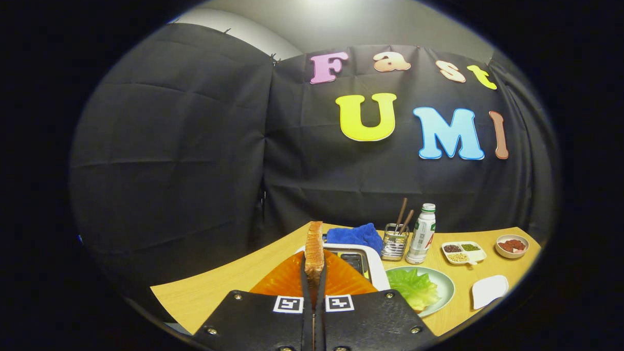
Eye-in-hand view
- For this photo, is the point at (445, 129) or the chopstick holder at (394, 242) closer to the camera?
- The chopstick holder at (394, 242).
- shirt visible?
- No.
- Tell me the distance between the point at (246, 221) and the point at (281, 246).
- About 18.9 inches.
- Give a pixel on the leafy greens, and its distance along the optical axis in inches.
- (413, 287), 8.8 inches
